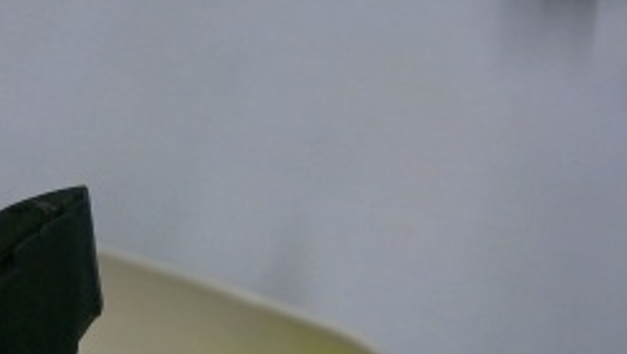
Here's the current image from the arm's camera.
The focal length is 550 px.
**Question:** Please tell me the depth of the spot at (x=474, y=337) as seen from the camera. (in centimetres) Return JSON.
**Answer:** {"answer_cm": 28.9}

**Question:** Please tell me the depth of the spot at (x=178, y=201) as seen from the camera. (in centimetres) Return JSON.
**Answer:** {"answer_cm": 31.7}

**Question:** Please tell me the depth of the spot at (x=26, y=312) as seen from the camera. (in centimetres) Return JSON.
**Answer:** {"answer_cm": 7.1}

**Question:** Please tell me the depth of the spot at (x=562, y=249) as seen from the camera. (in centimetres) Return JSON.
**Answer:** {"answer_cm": 31.8}

